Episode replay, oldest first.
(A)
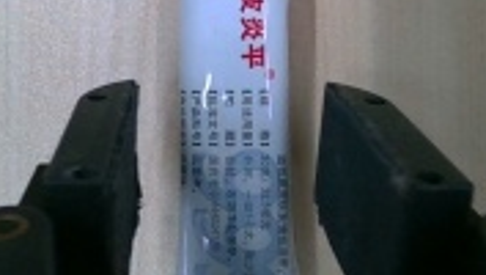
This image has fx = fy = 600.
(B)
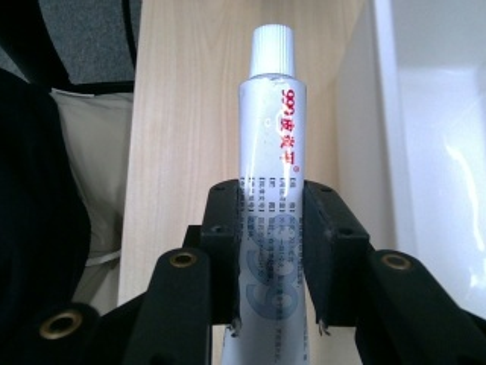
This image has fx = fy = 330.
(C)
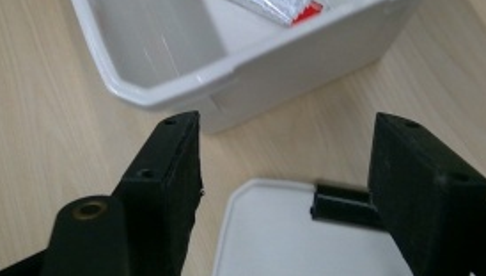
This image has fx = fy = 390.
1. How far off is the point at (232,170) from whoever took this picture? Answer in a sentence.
Its depth is about 282 mm.
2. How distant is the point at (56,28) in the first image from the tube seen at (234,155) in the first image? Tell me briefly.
Roughly 51 mm.
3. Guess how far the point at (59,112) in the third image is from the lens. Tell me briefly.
Looks like 305 mm.
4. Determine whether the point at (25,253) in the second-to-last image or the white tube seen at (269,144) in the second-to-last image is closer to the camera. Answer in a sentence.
The white tube seen at (269,144) in the second-to-last image is nearer.
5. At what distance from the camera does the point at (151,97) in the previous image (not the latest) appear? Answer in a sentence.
It's about 291 mm away.
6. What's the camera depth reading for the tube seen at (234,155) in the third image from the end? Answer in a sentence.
The depth is 108 mm.
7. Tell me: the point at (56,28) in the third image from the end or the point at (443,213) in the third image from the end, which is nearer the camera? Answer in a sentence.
The point at (443,213) in the third image from the end is the nearer one.
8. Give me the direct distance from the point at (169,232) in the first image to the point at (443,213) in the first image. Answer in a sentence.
I'd say 69 mm.
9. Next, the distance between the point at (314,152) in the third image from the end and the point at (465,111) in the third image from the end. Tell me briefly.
Best guess: 31 mm.
